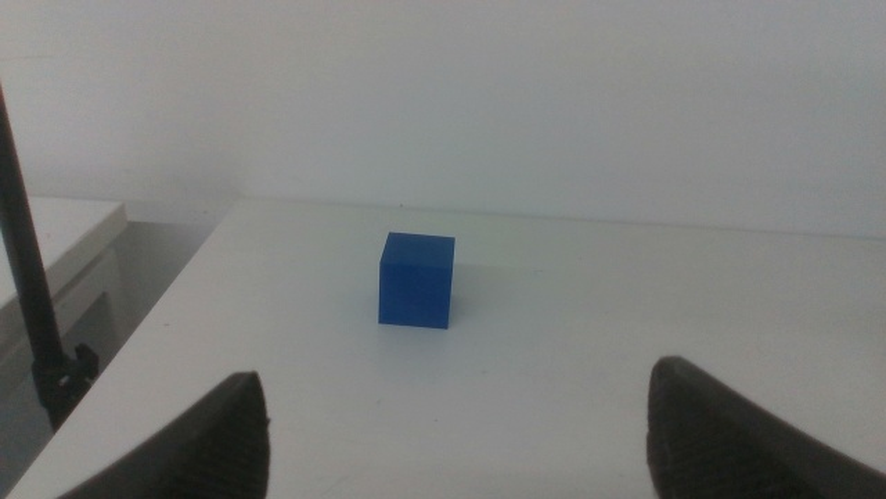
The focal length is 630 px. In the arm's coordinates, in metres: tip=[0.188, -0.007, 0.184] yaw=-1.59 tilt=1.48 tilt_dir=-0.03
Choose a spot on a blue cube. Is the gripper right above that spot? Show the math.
Blue cube: pixel (417, 279)
Where the gripper would land: below the picture
Offset right in the picture ~ -0.010 m
Offset up in the picture ~ 0.293 m
Picture right, in the arm's axes = (cos(yaw), sin(yaw)) = (cos(-1.59), sin(-1.59)) = (-0.019, -1.000)
Picture up, in the arm's axes = (-sin(yaw), cos(yaw)) = (1.000, -0.019)
Move = offset right * picture right + offset up * picture up = -0.010 * (-0.019, -1.000) + 0.293 * (1.000, -0.019) = (0.293, 0.004) m
New position = tip + move = (0.188, -0.007) + (0.293, 0.004) = (0.481, -0.003) m
Distance to move = sqrt(0.293**2 + 0.004**2) = 0.293 m
Lined up (within 0.02 m)? 0.293 >= 0.02, so no
